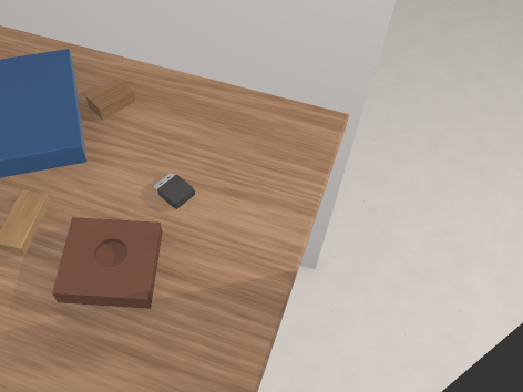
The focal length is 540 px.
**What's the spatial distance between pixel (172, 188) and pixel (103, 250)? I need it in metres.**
0.097

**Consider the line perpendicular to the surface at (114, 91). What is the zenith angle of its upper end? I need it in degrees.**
0

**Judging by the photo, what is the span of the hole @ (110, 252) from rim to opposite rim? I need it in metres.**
0.030

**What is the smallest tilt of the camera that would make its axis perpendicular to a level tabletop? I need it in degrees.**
36

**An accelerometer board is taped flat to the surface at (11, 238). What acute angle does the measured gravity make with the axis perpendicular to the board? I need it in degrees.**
0

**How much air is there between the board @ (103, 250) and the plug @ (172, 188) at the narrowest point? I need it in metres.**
0.031

